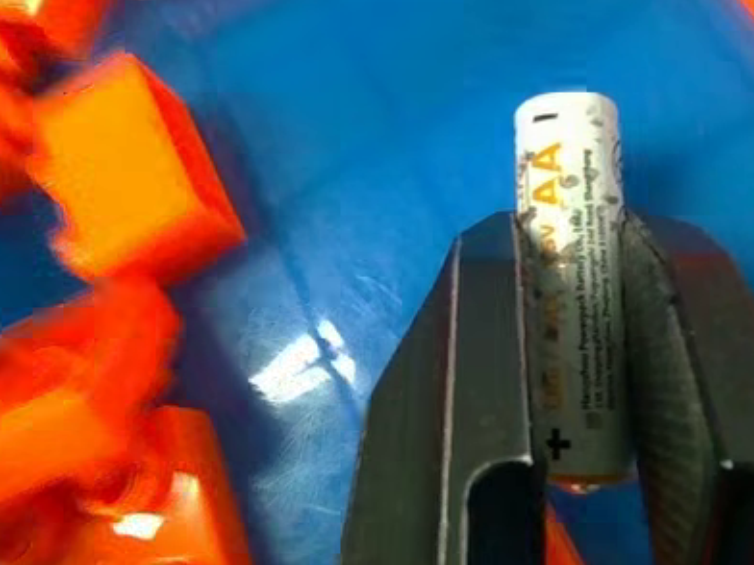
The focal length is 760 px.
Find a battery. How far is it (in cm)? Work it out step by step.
Pixel: (568, 141)
Opposite edges: (566, 92), (580, 486)
Size in pixels = sqrt((580 - 566)^2 + (486 - 92)^2) = 394 px
True size: about 4.7 cm
Depth = focal length * true size / size in pixels = 760 * 4.7 / 394 = 9.1 cm
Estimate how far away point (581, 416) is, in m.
0.083
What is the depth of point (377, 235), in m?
0.122
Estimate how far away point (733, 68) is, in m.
0.122
